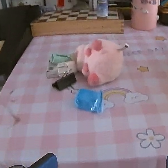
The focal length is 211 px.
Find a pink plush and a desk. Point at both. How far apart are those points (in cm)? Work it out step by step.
Pink plush: pixel (102, 60), depth ≈ 35.6 cm
Desk: pixel (83, 131), depth ≈ 29.8 cm
Offset in the image plane ≈ 11.5 cm
Depth offset = 35.6 − 29.8 = 5.8 cm
Distance = √(offset in the image plane² + depth offset²) = √(11.5² + 5.8²) = 12.9 cm
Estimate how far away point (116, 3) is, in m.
0.708
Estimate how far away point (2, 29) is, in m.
0.557
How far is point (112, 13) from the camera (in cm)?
62.1
